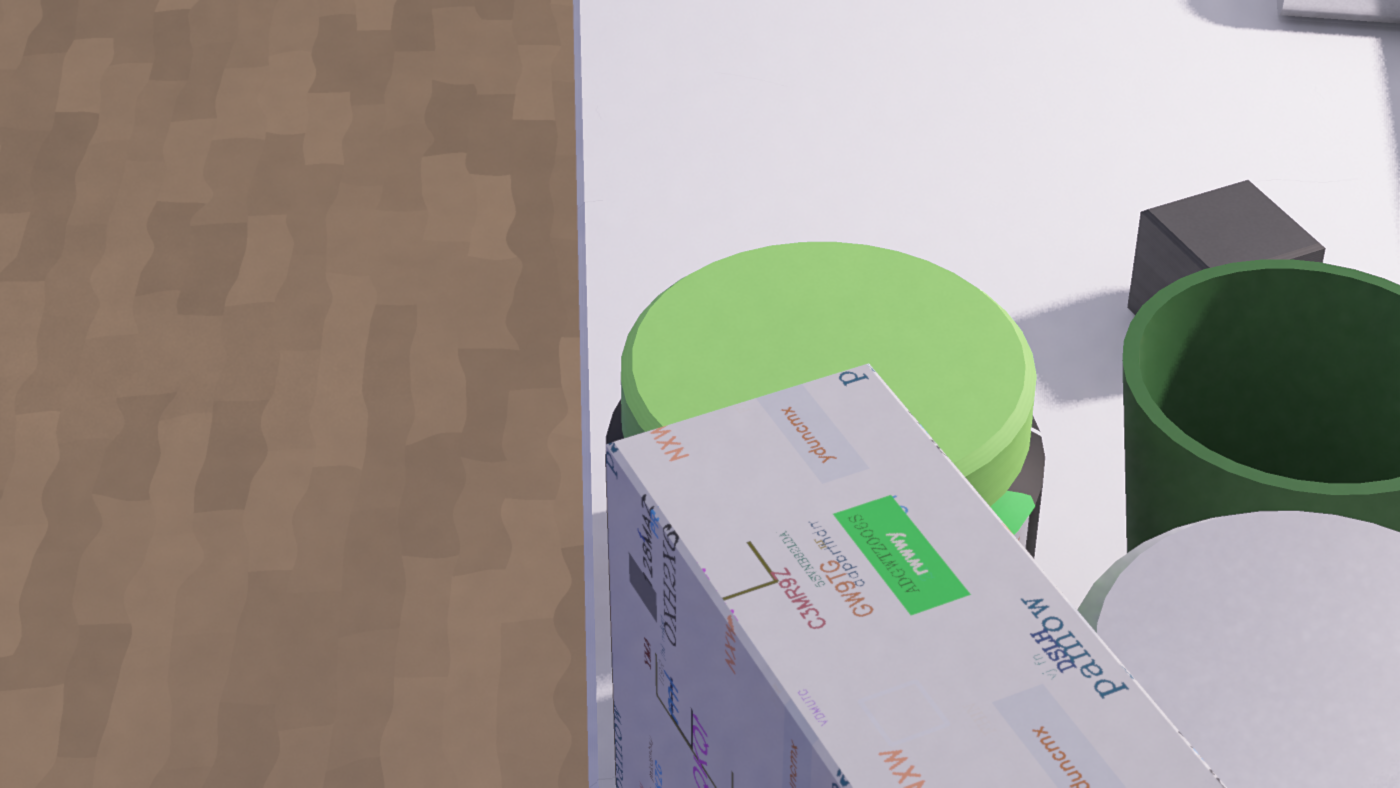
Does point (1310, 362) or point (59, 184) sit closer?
point (1310, 362)

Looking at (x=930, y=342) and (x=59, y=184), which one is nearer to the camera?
(x=930, y=342)

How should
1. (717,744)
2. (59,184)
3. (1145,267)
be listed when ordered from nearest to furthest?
(717,744), (1145,267), (59,184)

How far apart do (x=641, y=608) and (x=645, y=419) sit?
95mm

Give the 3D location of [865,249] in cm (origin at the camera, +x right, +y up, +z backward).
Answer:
(3.0, 2.6, -44.6)

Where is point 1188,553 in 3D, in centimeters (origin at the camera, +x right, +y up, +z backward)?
(7.5, -2.4, -38.3)

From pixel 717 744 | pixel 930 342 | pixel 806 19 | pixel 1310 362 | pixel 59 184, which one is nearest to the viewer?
pixel 717 744

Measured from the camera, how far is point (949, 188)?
651 millimetres

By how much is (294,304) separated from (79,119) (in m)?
0.314

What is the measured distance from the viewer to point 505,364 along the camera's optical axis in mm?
1746

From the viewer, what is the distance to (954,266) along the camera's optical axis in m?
0.624

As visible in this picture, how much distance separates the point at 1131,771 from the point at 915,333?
0.165m

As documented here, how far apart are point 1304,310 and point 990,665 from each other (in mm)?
229

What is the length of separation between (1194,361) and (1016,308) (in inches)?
4.83

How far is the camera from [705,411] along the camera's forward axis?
1.348 feet

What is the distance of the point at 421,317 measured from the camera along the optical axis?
1787mm

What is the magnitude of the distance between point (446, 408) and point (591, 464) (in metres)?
1.152

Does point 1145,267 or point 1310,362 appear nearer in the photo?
point 1310,362

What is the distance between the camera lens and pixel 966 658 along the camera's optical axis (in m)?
0.283

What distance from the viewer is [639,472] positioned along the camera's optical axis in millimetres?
308

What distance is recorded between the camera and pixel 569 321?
178.4 centimetres

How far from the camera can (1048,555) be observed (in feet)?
1.782

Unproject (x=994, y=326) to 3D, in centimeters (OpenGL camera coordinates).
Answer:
(5.1, 1.2, -42.8)
